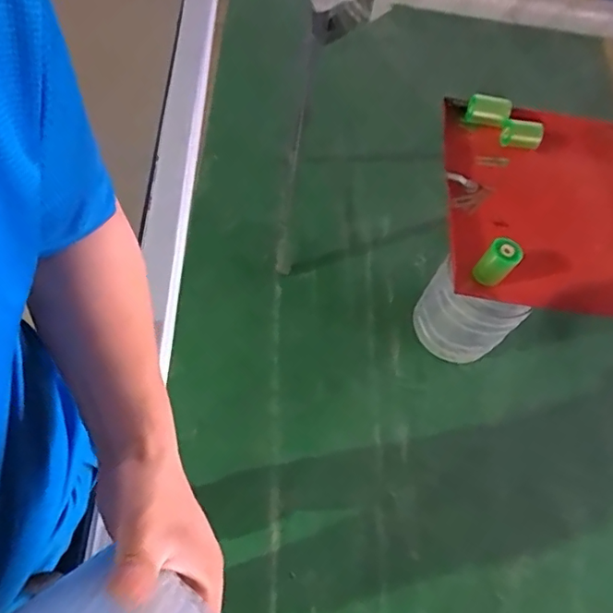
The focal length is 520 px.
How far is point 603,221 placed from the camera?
1158mm

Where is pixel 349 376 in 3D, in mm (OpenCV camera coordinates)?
(148, 241, 1790)

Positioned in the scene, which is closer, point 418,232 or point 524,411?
point 524,411

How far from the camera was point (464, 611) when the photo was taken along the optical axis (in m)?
1.371

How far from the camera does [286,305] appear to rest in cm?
187.8

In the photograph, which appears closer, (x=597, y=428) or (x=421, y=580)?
(x=421, y=580)

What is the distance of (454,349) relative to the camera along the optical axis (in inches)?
66.38

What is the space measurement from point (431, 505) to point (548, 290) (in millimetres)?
763

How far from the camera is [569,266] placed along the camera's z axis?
3.732 ft

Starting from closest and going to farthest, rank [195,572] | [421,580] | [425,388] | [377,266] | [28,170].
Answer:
[28,170] → [195,572] → [421,580] → [425,388] → [377,266]

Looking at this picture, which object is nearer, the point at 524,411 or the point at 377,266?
the point at 524,411

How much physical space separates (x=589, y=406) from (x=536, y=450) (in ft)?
0.983

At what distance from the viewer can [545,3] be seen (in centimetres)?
100.1

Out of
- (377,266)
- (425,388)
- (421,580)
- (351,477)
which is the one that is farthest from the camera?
(377,266)

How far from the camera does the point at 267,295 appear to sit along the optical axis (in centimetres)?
170.2

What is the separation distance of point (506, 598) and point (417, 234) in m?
1.231

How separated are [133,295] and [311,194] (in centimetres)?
187.0

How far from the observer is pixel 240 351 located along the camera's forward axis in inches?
61.84

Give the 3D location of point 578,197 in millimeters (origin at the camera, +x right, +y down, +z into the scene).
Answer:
(609, -245, 1161)

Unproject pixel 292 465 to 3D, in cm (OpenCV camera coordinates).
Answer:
(-4.4, 48.5, 157.9)

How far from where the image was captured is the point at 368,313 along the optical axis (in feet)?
6.177

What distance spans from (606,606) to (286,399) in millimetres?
1078

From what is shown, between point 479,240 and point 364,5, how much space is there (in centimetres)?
58.4
